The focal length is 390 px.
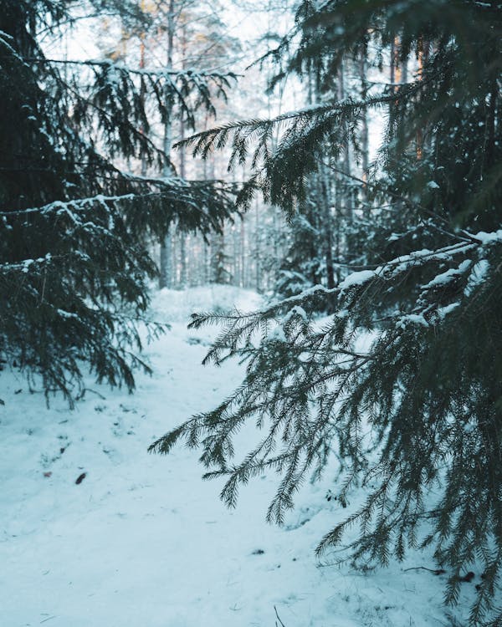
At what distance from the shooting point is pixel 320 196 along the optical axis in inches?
417

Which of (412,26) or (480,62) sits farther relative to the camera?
(480,62)

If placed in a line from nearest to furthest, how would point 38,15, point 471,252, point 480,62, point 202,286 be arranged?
1. point 480,62
2. point 471,252
3. point 38,15
4. point 202,286

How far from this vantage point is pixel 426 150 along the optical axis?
325 cm

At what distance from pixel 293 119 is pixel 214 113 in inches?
152

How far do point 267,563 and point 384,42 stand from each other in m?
3.92

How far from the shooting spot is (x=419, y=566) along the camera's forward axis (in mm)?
3150

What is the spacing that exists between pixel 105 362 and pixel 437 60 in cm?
538

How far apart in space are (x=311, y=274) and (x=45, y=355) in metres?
7.66

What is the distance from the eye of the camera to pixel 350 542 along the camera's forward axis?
3.56 metres

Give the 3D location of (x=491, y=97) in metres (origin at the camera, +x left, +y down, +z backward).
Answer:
(-1.40, -1.26, -2.27)

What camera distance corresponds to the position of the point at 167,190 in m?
5.59

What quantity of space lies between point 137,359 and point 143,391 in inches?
25.9

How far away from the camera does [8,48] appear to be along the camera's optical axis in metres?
4.14

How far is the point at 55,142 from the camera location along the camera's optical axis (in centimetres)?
549

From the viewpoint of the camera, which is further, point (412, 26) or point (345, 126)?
point (345, 126)

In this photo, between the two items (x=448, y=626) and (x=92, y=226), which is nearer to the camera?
(x=448, y=626)

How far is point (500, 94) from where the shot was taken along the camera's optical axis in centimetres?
271

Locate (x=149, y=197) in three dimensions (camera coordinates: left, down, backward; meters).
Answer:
(1.36, -1.56, -5.25)

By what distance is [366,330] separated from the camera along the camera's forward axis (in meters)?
2.21

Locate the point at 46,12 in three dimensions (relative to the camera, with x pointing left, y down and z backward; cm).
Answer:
(274, -404, -523)

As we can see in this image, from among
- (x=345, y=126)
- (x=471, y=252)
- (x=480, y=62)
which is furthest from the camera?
(x=345, y=126)

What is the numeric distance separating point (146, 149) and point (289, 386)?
500 centimetres
